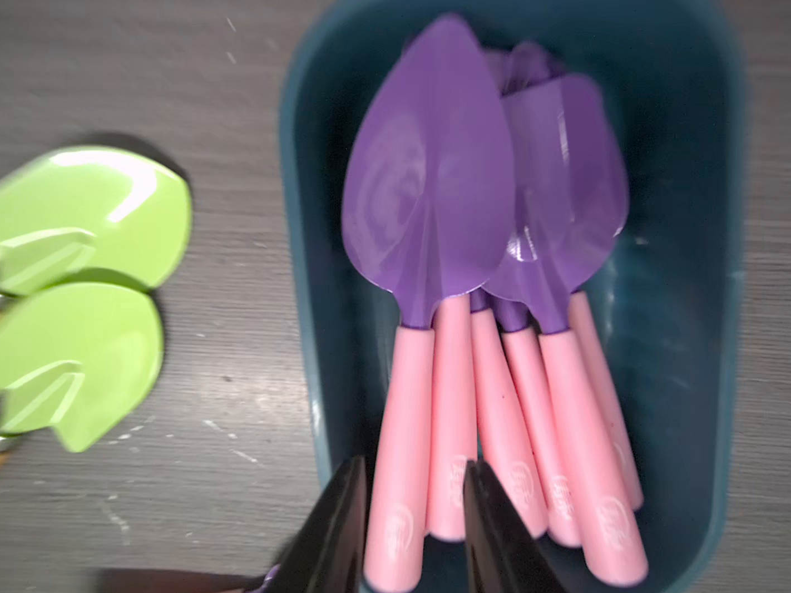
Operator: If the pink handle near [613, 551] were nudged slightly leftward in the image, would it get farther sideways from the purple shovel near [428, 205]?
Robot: no
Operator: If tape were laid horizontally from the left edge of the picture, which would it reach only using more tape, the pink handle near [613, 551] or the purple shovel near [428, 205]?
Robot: the pink handle
